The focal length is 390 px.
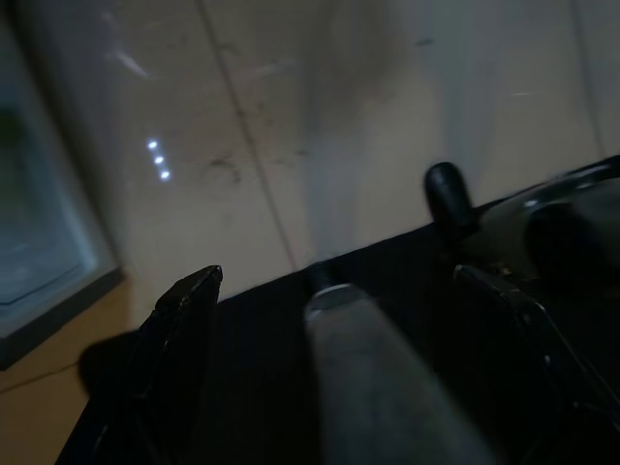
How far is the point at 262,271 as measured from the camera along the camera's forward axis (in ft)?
2.093

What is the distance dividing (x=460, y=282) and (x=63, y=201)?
1.825 ft

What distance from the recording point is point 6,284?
17.12 inches

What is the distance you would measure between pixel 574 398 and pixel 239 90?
23.92 inches

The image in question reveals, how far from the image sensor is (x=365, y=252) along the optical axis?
65.5 centimetres

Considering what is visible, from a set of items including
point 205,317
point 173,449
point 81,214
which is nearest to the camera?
point 173,449

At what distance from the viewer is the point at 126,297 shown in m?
0.604

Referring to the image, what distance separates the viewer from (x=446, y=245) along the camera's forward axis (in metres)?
0.646

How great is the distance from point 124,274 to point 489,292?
607mm

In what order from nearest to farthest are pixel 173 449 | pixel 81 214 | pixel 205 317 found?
pixel 173 449
pixel 205 317
pixel 81 214

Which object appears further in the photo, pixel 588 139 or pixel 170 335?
pixel 588 139

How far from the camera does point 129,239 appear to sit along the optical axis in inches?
23.27

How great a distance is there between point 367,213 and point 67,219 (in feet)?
1.446

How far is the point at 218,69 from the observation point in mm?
590

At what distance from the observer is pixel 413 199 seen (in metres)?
0.643

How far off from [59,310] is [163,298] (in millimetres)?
397

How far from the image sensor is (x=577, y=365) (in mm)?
69

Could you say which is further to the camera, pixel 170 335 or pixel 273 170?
pixel 273 170

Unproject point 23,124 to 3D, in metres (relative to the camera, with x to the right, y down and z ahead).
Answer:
(-0.379, -0.141, 0.505)

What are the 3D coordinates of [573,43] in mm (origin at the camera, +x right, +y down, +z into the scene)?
(446, -318, 646)

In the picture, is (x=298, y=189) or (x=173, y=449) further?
(x=298, y=189)

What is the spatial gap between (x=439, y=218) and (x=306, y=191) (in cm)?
22.5

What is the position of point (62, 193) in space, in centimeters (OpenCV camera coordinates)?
(-33.5, -5.1, 51.8)
